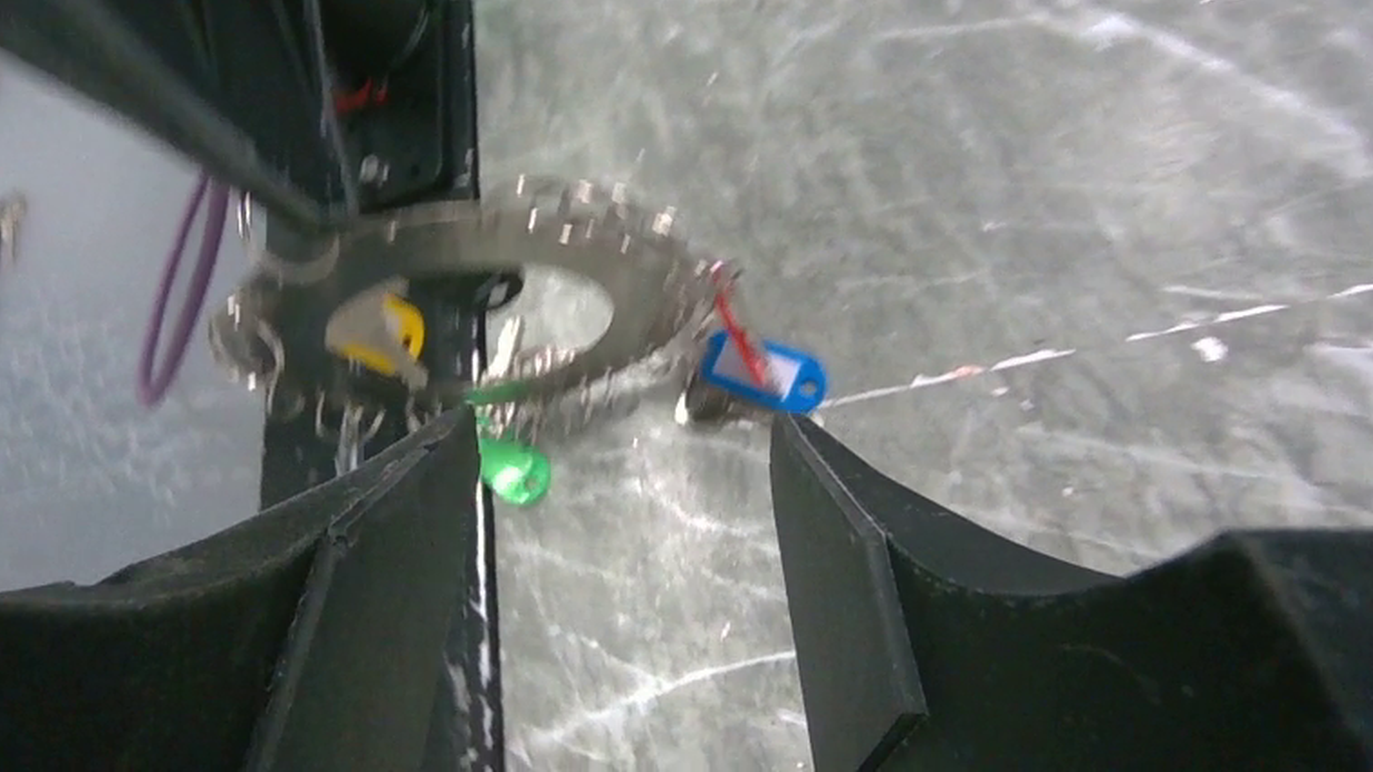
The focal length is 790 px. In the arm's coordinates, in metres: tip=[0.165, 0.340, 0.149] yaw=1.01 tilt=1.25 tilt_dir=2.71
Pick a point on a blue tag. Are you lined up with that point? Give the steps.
Blue tag: at (797, 390)
Where the gripper would land if lowered straight down: (790, 520)
Offset right in the picture ≈ 0.007 m
Offset up in the picture ≈ 0.043 m
Picture right, in the arm's axes = (cos(yaw), sin(yaw)) = (cos(1.01), sin(1.01)) = (0.532, 0.847)
Picture up, in the arm's axes = (-sin(yaw), cos(yaw)) = (-0.847, 0.532)
Move = offset right * picture right + offset up * picture up = 0.007 * (0.532, 0.847) + 0.043 * (-0.847, 0.532) = (-0.033, 0.029) m
New position = tip + move = (0.165, 0.340) + (-0.033, 0.029) = (0.132, 0.369) m
Length of the move = sqrt((-0.033)^2 + 0.029^2) = 0.044 m
Lined up (within 0.02 m)? 0.044 >= 0.02, so no
